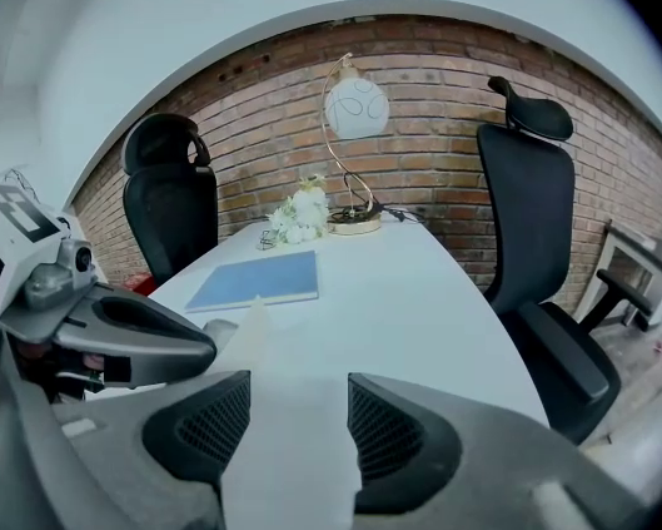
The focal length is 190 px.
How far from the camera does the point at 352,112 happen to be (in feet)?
1.027

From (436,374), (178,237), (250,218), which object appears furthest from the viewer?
(250,218)

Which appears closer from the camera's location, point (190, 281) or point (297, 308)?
point (297, 308)

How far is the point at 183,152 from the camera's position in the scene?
0.427m

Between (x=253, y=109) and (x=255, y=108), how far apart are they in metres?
0.011

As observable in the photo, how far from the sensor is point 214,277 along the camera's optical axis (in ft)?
1.037

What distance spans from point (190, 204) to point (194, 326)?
518 mm

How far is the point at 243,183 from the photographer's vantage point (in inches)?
27.78

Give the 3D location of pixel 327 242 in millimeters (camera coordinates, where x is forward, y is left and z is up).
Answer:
(429, 8, 51)

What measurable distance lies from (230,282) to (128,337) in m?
0.233

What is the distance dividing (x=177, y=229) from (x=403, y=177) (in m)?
0.724

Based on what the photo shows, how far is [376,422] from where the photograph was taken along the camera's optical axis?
0.217 ft

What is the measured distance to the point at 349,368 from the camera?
0.150 metres

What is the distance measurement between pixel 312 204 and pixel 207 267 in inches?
11.26

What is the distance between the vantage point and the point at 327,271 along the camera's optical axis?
0.309 meters

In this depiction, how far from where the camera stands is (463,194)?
0.624 metres

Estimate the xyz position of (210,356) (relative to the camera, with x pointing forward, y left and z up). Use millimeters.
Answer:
(107, 83, -64)

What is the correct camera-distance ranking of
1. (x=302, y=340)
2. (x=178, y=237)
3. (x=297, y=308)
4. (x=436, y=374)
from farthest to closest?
1. (x=178, y=237)
2. (x=297, y=308)
3. (x=302, y=340)
4. (x=436, y=374)

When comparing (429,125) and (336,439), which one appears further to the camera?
(429,125)

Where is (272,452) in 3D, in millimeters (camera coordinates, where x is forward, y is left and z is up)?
(88, 34, -125)

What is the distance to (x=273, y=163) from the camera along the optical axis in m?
0.662

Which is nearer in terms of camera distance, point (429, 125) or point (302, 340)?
point (302, 340)

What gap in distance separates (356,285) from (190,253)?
1.687 ft
